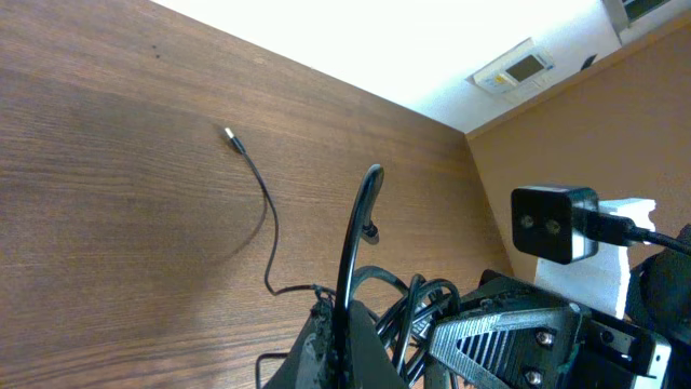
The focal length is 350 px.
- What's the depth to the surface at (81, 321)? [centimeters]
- Approximately 26.2cm.
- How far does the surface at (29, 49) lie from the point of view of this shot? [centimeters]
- Approximately 30.9cm.
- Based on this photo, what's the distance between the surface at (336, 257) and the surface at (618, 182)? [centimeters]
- Approximately 62.3cm.
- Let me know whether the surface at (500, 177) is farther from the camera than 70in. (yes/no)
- No.
